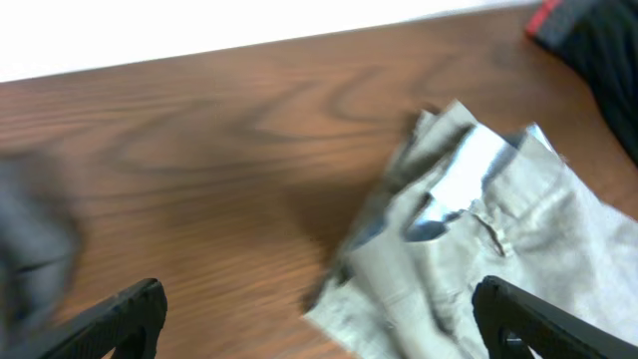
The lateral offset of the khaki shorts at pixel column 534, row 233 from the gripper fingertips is 17.1 centimetres right.
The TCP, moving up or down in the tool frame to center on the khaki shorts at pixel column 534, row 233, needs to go 7.9 centimetres down.
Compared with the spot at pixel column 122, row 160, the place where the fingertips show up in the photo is lower.
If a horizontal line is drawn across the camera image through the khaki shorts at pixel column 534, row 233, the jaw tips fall below it.
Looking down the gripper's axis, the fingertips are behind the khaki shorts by 14.1 centimetres.
